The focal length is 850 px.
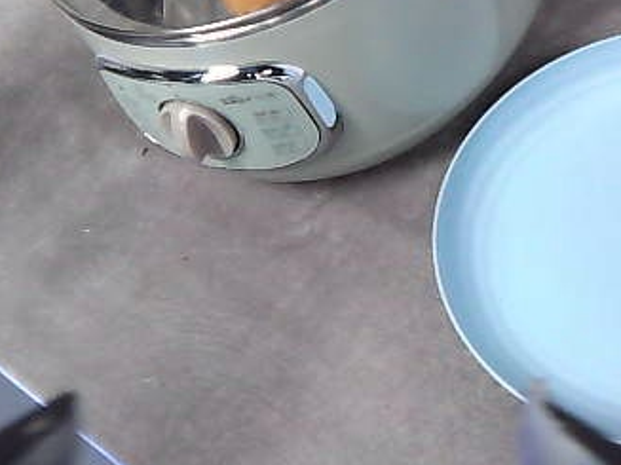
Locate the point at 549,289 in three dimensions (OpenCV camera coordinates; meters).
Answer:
(0.109, 0.026, 0.390)

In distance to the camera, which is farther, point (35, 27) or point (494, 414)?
point (35, 27)

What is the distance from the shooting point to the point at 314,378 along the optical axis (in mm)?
417

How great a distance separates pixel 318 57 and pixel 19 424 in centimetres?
27.2

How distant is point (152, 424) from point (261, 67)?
19.4 centimetres

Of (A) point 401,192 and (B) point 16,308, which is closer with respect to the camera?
(A) point 401,192

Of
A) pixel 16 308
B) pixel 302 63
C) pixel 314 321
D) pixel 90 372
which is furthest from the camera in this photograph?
pixel 16 308

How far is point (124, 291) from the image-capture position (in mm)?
483

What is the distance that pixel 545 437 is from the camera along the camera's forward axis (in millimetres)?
121

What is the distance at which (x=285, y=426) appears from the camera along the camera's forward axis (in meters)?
0.412

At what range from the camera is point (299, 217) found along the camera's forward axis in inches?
18.23

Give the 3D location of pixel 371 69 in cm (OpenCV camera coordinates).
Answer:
(2.7, -7.2, 37.7)

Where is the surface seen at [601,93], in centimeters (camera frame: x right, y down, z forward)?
(14.0, -6.7, 41.8)

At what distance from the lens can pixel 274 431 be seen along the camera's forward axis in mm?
412

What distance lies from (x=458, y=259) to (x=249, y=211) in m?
0.129

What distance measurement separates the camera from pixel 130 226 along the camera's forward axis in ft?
1.646

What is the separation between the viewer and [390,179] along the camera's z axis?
453 mm

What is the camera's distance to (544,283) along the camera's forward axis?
0.392 meters

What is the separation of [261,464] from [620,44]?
0.865ft

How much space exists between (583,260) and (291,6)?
17.3 centimetres

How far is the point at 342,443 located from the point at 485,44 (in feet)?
0.650

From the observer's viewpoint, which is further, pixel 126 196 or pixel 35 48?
pixel 35 48

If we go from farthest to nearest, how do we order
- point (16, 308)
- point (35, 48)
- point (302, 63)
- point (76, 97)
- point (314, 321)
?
point (35, 48) → point (76, 97) → point (16, 308) → point (314, 321) → point (302, 63)
